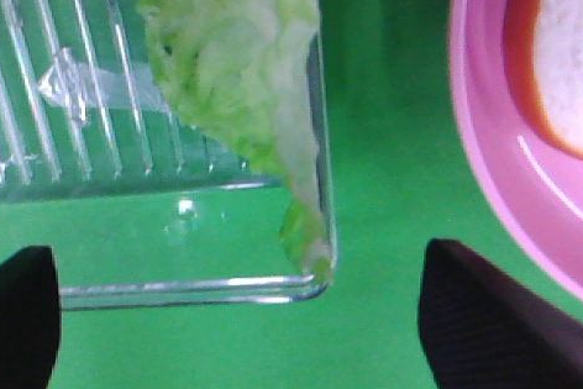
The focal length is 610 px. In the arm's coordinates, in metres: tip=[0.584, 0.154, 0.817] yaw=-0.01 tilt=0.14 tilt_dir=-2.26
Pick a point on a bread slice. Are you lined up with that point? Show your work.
Bread slice: pixel (570, 14)
Spot straight below the gripper: (254, 120)
Error right in the image ≈ 0.077 m
Error up in the image ≈ 0.042 m
Image right, in the arm's axes = (cos(yaw), sin(yaw)) = (cos(-0.01), sin(-0.01)) = (1.000, -0.010)
Image up, in the arm's axes = (-sin(yaw), cos(yaw)) = (0.010, 1.000)
Move = error right × image right + error up × image up = 0.077 × (1.000, -0.010) + 0.042 × (0.010, 1.000) = (0.077, 0.041) m
New position = tip + move = (0.584, 0.154) + (0.077, 0.041) = (0.661, 0.195) m
Length of the move = √(0.077² + 0.041²) = 0.087 m
Lined up (within 0.02 m)? 0.087 ≥ 0.02, so no
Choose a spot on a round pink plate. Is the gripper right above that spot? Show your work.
Round pink plate: pixel (567, 208)
Spot straight below the gripper: (254, 120)
Error right in the image ≈ 0.093 m
Error up in the image ≈ -0.017 m
Image right, in the arm's axes = (cos(yaw), sin(yaw)) = (cos(-0.01), sin(-0.01)) = (1.000, -0.010)
Image up, in the arm's axes = (-sin(yaw), cos(yaw)) = (0.010, 1.000)
Move = error right × image right + error up × image up = 0.093 × (1.000, -0.010) + (-0.017) × (0.010, 1.000) = (0.093, -0.018) m
New position = tip + move = (0.584, 0.154) + (0.093, -0.018) = (0.677, 0.136) m
Length of the move = √(0.093² + (-0.018)²) = 0.095 m
Lined up (within 0.02 m)? 0.095 ≥ 0.02, so no
